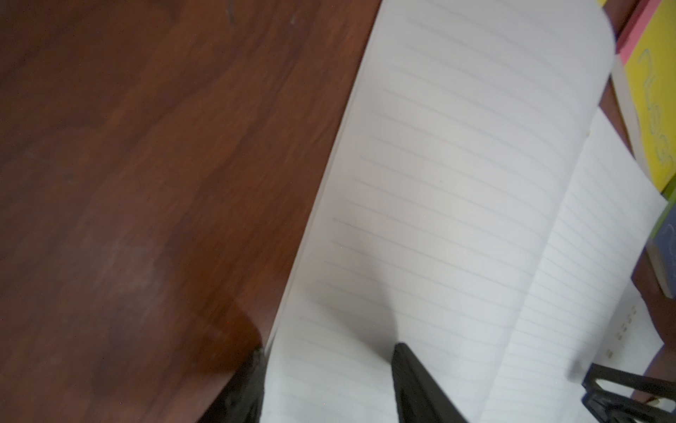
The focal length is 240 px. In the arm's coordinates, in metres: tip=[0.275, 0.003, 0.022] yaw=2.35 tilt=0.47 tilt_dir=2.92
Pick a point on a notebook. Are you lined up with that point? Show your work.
Notebook: pixel (480, 224)
Going straight down, the gripper lands at: (326, 336)
Offset right in the picture: about 0.061 m
Offset up in the picture: about 0.045 m
Picture right, in the arm's axes = (cos(yaw), sin(yaw)) = (cos(2.35), sin(2.35)) = (-0.703, 0.711)
Picture up, in the arm's axes = (-sin(yaw), cos(yaw)) = (-0.711, -0.703)
Move = offset right * picture right + offset up * picture up = 0.061 * (-0.703, 0.711) + 0.045 * (-0.711, -0.703) = (-0.075, 0.012) m
Goal = tip + move = (0.275, 0.003) + (-0.075, 0.012) = (0.200, 0.015) m
Distance to move = sqrt((-0.075)^2 + 0.012^2) = 0.076 m
Lined up (within 0.02 m)? 0.076 >= 0.02, so no
